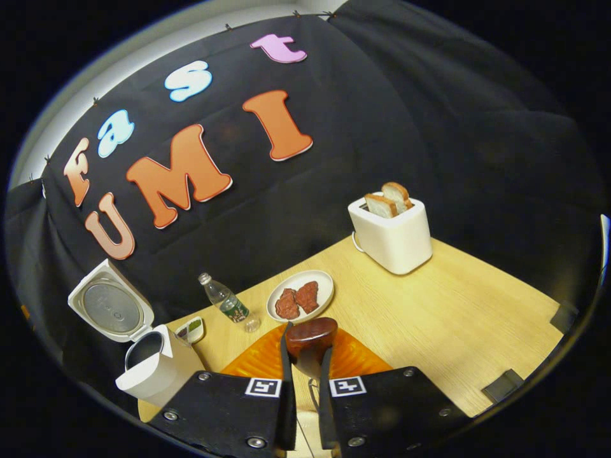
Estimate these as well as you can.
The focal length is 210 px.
1. Find out if point (340, 135) is farther than 100cm from the camera
[a] Yes
[b] No
b
2. Guess how far point (330, 152) is from the lens.
[a] 36.1cm
[b] 18.9cm
[c] 69.1cm
[d] 9.9cm
c
3. Looking at this photo, what's the depth of point (149, 224)?
[a] 95.1cm
[b] 62.7cm
b
4. Point (319, 277) — depth?
[a] 25.4cm
[b] 55.7cm
[c] 122.2cm
b
